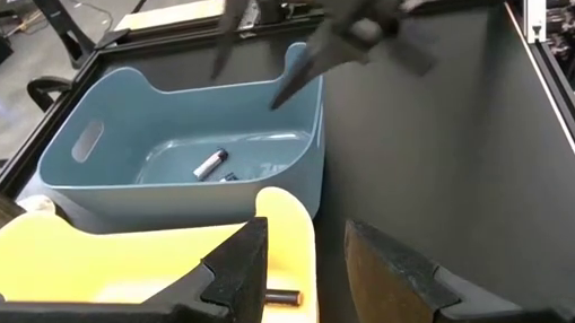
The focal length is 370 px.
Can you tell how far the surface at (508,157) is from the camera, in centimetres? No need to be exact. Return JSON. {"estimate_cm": 40}
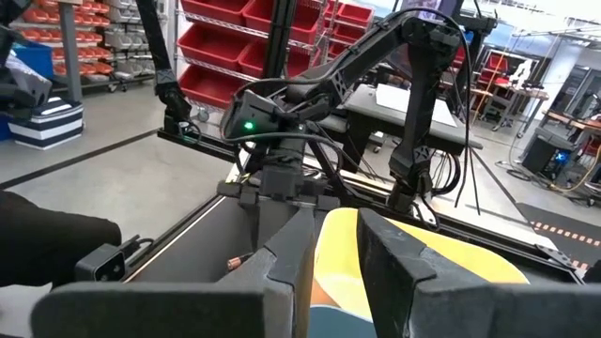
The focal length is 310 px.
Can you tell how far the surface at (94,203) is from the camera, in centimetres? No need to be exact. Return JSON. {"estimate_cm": 191}
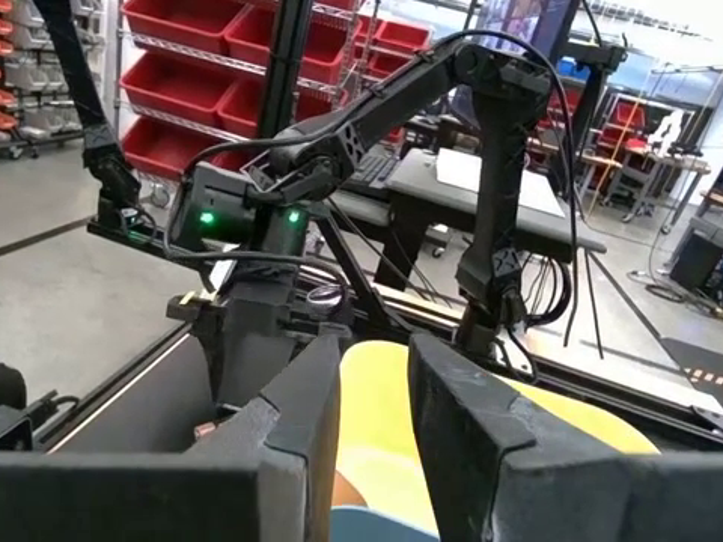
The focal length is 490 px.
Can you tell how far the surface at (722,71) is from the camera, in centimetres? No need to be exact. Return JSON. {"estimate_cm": 481}
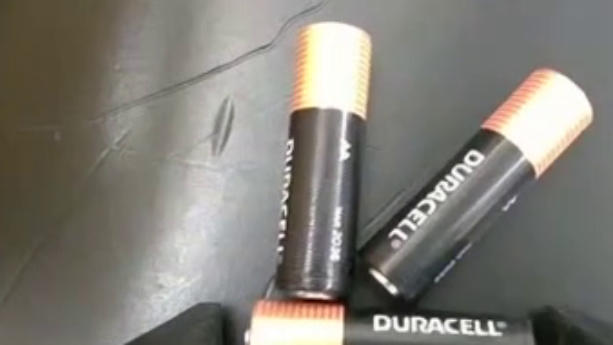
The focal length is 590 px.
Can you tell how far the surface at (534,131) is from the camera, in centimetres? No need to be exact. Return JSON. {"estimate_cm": 11}
